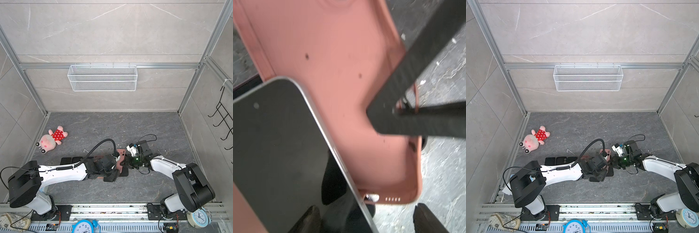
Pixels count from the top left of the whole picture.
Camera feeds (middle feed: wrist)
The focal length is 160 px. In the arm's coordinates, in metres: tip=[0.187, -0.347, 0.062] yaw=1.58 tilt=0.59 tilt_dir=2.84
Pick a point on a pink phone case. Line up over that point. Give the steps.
Pink phone case: pixel (333, 65)
Where the gripper would land: (356, 191)
Gap right in the picture ≈ -0.021 m
Gap up in the picture ≈ 0.080 m
Picture right, in the arm's axes = (cos(yaw), sin(yaw)) = (cos(1.58), sin(1.58)) = (-0.009, 1.000)
Picture up, in the arm's axes = (-sin(yaw), cos(yaw)) = (-1.000, -0.009)
Move = gap right × picture right + gap up × picture up = -0.021 × (-0.009, 1.000) + 0.080 × (-1.000, -0.009) = (-0.080, -0.022) m
New position = tip + move = (0.187, -0.347) + (-0.080, -0.022) = (0.107, -0.369) m
Distance to move = √((-0.080)² + (-0.022)²) = 0.083 m
Lined up before moving (within 0.02 m)? 0.083 ≥ 0.02, so no
